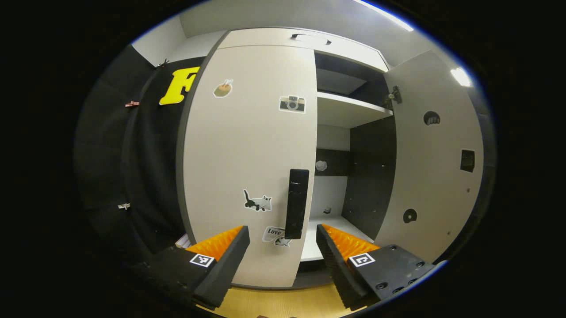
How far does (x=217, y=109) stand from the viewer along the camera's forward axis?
23.5 centimetres

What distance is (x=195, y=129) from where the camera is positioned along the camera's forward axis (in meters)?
0.232

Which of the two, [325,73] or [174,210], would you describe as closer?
[325,73]

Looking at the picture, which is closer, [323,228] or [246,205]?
[323,228]

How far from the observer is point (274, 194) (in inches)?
9.90

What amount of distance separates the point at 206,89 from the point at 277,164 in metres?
0.233

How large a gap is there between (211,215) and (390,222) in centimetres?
45.9

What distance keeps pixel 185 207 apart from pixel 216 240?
7.93 inches

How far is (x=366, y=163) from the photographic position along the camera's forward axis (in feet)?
1.515

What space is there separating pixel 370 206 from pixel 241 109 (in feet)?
1.667

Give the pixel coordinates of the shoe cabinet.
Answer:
(345, 48)

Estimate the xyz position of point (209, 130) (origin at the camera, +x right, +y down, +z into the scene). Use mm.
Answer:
(-137, -66, 236)

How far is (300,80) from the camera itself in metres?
0.247

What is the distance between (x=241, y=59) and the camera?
23.5 centimetres

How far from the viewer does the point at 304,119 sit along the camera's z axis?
9.82 inches

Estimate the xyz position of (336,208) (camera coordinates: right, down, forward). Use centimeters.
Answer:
(25.6, 25.4, 59.5)

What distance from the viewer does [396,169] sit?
293mm

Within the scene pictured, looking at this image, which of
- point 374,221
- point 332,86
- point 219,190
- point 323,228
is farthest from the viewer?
point 332,86
